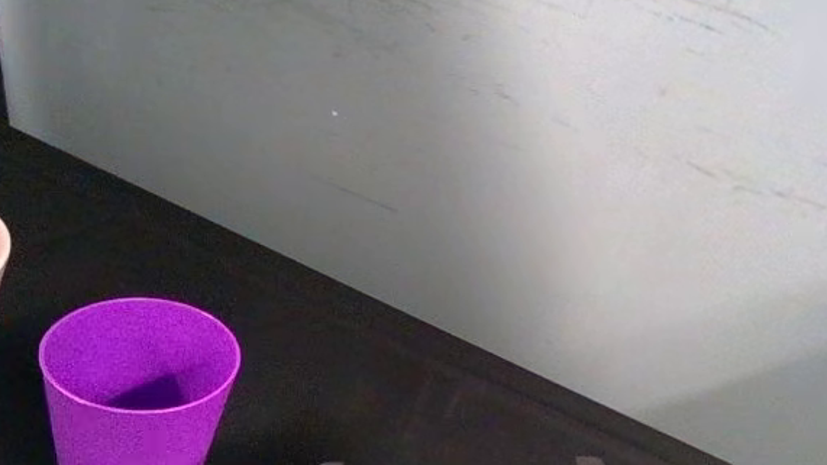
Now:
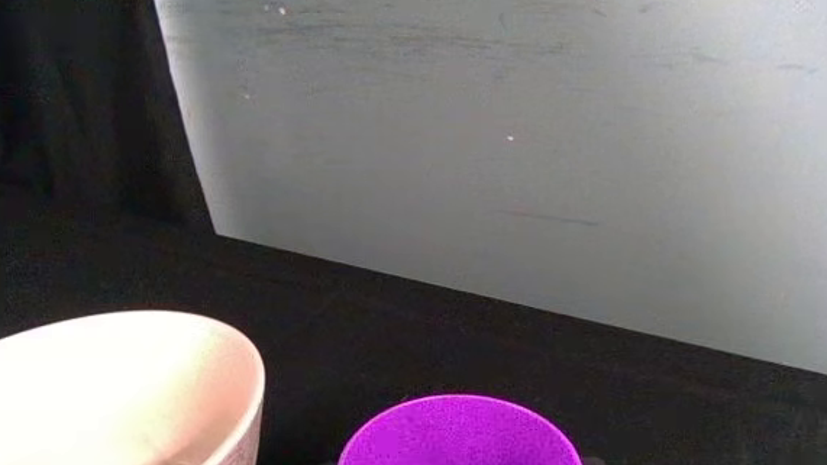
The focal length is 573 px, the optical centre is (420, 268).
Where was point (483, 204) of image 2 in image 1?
[297, 167]
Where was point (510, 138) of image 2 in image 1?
[335, 114]
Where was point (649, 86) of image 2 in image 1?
[457, 104]
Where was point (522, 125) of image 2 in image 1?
[347, 105]
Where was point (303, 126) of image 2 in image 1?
[134, 40]
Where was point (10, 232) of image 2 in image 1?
out of view
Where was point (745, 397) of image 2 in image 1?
[433, 360]
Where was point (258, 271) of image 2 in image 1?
[41, 170]
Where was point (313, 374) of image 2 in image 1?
[72, 275]
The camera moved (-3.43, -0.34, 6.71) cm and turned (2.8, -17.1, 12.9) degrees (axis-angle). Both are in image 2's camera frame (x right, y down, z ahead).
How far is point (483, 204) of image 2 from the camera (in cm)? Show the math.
In image 1: (297, 167)
Lens distortion: small
Corrected for the turn = (297, 167) rotated by (-2.8, 17.1, -12.9) degrees = (453, 208)
Shift in x = 453 - 483 = -30 px
Pixels from centre = 453 - 420 = 33 px
Depth = (focal length * move right - pixels from centre * move ahead) / shift = (573 * (-3.43) - 33 * 6.71) / (-30) = (-1965.39 - 221.43) / (-30) = -2186.82 / (-30) = 72.9 cm
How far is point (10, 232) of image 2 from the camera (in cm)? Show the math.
In image 1: out of view, so can't triangulate
Depth ~ 54.4 cm
